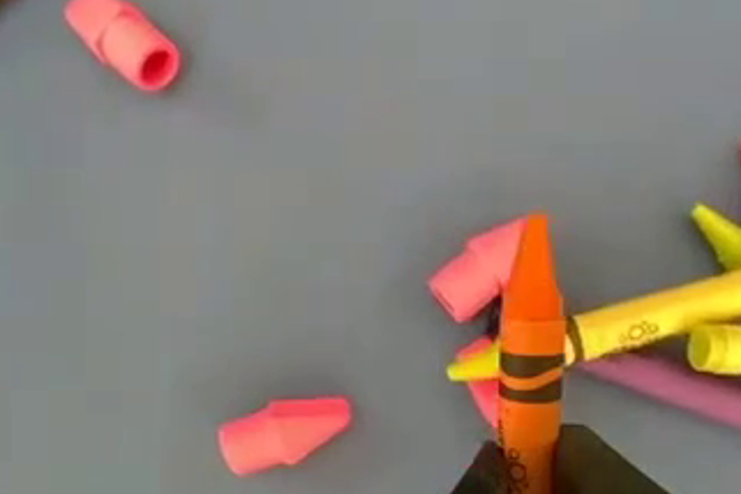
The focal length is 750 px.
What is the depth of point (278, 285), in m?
0.146
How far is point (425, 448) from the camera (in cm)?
14.8
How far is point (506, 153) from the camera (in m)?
0.145
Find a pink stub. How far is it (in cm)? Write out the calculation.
Position in the image: (111, 26)
Edge pixels: (101, 62), (142, 15)
Size in pixels = √((142 - 101)² + (62 - 15)²) = 62 px
Real size ≈ 1.1 cm
Distance = focal length · real size / size in pixels = 750 · 1.1 / 62 = 13.3 cm
